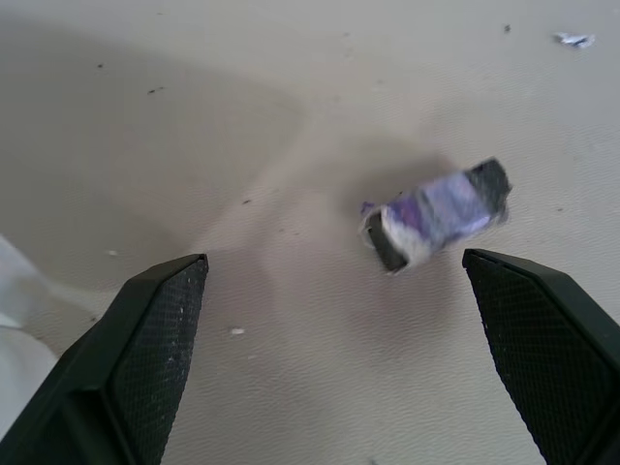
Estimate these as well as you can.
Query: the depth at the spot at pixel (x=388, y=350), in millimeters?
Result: 100 millimeters.
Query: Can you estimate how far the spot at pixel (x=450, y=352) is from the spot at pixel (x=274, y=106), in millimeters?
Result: 90 millimeters.
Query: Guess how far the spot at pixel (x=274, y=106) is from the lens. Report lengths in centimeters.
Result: 12.2 centimeters.
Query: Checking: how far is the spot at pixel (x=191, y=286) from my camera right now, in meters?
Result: 0.086 meters.
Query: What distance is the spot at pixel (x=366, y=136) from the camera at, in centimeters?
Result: 12.0 centimeters.
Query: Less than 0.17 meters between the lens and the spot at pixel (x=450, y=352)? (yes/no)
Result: Yes.
